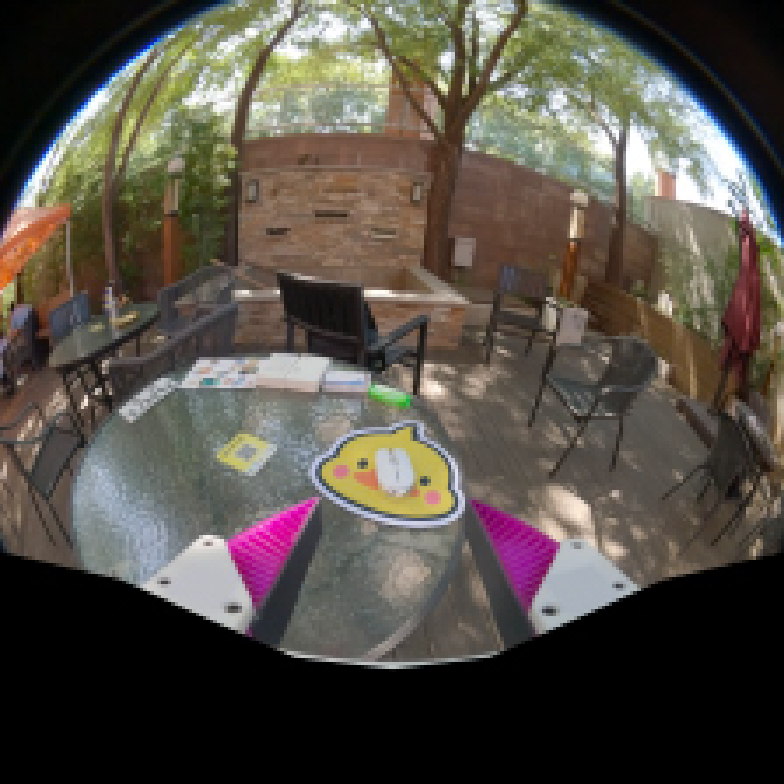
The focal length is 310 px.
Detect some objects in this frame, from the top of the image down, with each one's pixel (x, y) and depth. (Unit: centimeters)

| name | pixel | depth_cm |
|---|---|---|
| white sign | [463, 246] | 416.0 |
| black patio chair | [533, 288] | 251.9 |
| black patio chair | [208, 288] | 210.0 |
| black patio chair | [334, 320] | 117.7 |
| white sign | [572, 327] | 315.5 |
| black patio chair | [211, 334] | 93.7 |
| black patio chair | [631, 365] | 133.6 |
| white book | [334, 379] | 68.6 |
| green plastic object | [383, 393] | 65.7 |
| white computer mouse | [393, 467] | 46.6 |
| yellow duck mouse pad | [383, 474] | 44.8 |

